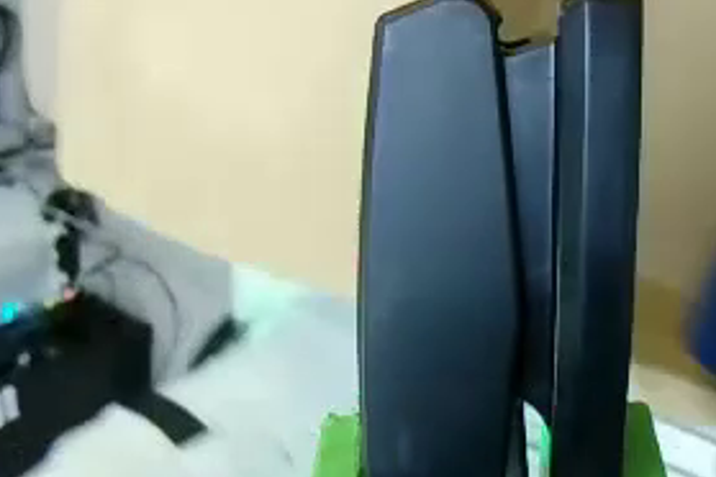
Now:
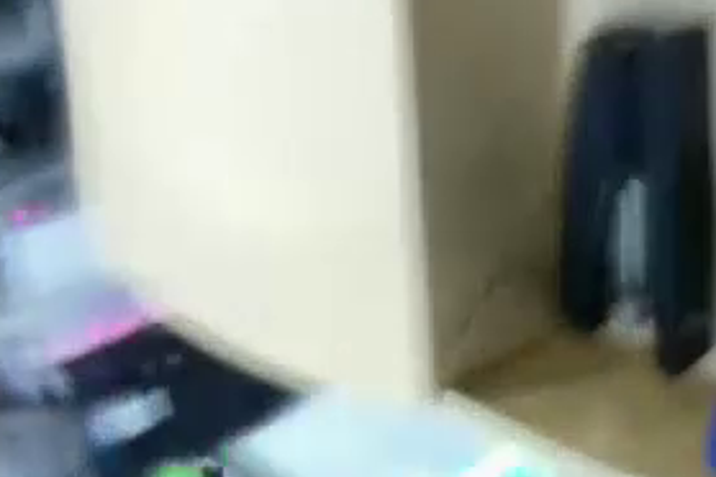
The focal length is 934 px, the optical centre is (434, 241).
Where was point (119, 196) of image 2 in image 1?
[88, 105]
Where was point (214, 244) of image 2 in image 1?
[197, 146]
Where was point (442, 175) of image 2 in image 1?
hidden
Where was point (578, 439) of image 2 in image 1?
hidden
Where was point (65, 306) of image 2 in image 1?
out of view
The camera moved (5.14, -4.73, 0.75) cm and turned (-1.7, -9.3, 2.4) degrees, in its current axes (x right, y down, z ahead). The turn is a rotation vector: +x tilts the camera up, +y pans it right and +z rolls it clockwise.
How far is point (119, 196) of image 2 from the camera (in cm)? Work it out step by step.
Same point in image 1: (88, 105)
Lens distortion: too large to triangulate
Estimated depth ~ 41.0 cm
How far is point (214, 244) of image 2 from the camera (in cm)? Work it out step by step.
Same point in image 1: (197, 146)
Lens distortion: small
Corrected for the turn = (197, 146) rotated by (1.7, 9.3, -2.4) degrees = (349, 128)
Parallax in x = 349 - 214 = 135 px
Pixels from centre = 349 - 434 = -85 px
Depth = (focal length * move right - pixels from centre * move ahead) / parallax = (934 * 5.14 - (-85) * 0.75) / 135 = (4800.76 - (-63.75)) / 135 = 4864.51 / 135 = 36.0 cm
